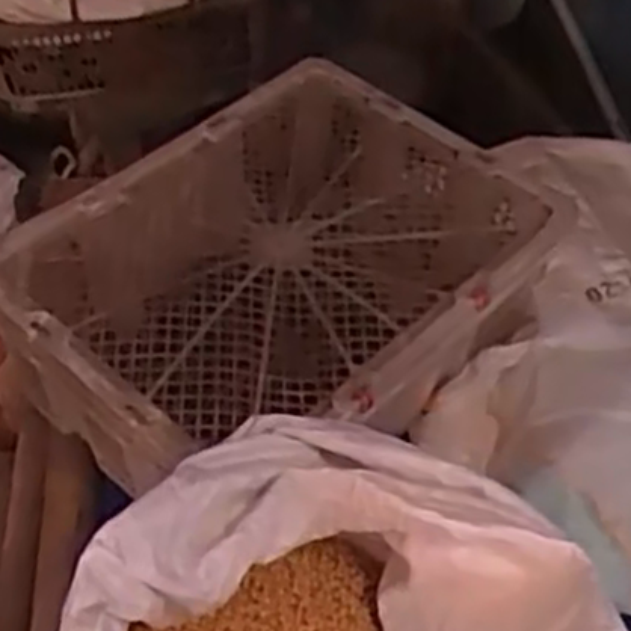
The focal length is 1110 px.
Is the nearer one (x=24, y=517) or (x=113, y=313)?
(x=113, y=313)

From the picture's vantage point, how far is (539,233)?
1040mm

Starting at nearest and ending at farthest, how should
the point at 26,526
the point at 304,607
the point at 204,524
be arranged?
the point at 204,524 < the point at 304,607 < the point at 26,526

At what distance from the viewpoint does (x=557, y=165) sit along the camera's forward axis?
134.2 centimetres

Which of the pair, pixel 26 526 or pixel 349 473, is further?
pixel 26 526

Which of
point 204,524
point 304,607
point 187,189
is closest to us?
point 204,524

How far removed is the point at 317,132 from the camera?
46.38 inches

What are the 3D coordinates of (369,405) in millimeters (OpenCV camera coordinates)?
(43, 73, 905)

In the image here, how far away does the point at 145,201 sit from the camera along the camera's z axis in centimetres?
104.3

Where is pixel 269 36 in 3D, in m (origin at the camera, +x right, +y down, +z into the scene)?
(-0.068, -0.413, 1.625)

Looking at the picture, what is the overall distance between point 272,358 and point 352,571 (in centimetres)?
18.5

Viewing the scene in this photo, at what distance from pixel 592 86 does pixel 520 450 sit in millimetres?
1039

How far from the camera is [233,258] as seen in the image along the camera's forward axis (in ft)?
3.279

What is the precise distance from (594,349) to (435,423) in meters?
0.173

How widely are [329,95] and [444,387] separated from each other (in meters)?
0.327

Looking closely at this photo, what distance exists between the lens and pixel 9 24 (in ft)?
5.135

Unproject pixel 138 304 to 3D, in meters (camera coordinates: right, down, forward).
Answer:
(-0.165, -0.011, 1.024)

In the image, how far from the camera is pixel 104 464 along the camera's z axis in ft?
3.407

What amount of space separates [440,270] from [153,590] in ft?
1.570

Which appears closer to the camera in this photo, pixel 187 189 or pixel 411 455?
pixel 411 455

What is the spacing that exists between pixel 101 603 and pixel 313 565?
0.977 feet

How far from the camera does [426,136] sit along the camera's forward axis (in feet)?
3.728

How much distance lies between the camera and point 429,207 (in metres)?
1.090
